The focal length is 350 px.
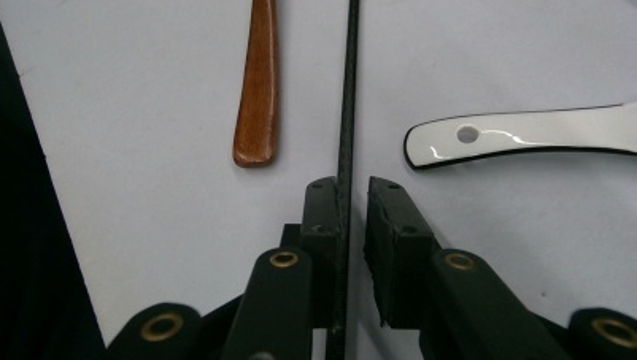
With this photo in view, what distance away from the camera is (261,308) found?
0.178 ft

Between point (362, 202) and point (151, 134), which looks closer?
point (362, 202)

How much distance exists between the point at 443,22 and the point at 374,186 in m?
0.093

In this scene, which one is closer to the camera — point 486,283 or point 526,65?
point 486,283

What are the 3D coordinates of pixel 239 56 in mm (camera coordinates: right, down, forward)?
(-34, -53, 148)

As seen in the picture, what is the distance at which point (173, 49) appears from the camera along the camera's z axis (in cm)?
15.4

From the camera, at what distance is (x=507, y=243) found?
0.107 m

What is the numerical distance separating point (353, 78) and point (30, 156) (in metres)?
0.228

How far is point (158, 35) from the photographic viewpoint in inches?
6.25

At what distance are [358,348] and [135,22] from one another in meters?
0.171

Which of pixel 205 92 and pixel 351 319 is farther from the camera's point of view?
pixel 205 92

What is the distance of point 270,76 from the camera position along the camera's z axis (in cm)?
13.5

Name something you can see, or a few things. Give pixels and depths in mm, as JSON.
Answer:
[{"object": "thin black chopstick", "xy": [348, 84], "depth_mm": 135}]

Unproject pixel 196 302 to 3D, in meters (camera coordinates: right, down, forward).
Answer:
(-0.039, 0.039, 0.109)

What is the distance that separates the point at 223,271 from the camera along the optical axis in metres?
0.113

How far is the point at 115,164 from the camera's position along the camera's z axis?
0.438ft

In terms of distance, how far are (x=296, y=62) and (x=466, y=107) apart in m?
0.070

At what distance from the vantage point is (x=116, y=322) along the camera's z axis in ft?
0.360
